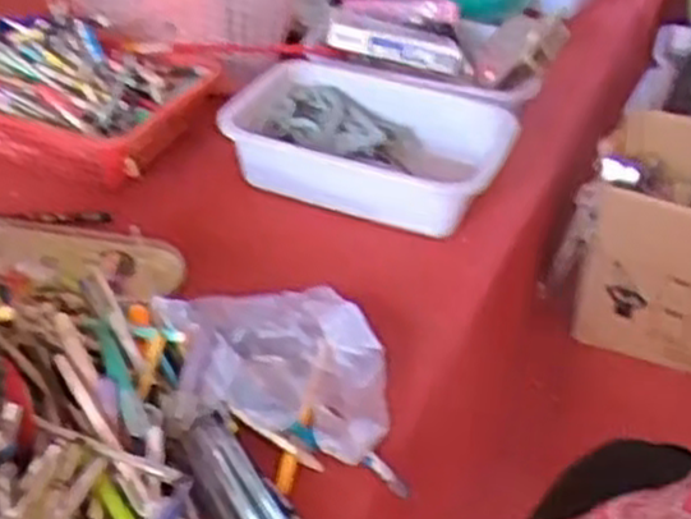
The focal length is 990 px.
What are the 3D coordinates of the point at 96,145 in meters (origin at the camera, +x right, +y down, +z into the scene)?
(-0.254, -0.117, 1.023)

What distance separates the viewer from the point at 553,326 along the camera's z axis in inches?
45.58

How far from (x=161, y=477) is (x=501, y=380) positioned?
503mm

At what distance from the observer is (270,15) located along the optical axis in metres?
1.24

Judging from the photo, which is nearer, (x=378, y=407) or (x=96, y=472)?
(x=96, y=472)

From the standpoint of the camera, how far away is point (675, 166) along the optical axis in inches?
47.96

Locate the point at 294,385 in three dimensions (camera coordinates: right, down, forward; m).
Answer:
(-0.041, 0.100, 0.794)

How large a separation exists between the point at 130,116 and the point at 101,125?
0.03m

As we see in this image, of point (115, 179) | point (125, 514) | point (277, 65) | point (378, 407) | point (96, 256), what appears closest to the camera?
point (125, 514)

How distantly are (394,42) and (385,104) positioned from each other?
72 mm

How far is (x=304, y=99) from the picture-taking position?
114.8cm

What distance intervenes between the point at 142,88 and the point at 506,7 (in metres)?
0.55

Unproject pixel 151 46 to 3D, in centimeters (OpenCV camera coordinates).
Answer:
(-22.5, -24.7, 116.5)

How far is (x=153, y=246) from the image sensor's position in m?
0.92

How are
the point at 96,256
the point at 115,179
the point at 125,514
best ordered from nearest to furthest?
the point at 125,514
the point at 96,256
the point at 115,179

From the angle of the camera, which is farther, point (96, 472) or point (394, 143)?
point (394, 143)

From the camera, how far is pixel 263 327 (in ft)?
2.75

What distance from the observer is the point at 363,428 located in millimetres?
757

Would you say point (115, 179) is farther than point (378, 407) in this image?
Yes

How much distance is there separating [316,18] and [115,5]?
25.6 centimetres

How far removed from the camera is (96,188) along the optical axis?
1063mm

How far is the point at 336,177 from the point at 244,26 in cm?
33.3

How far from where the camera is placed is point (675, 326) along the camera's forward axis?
44.51 inches
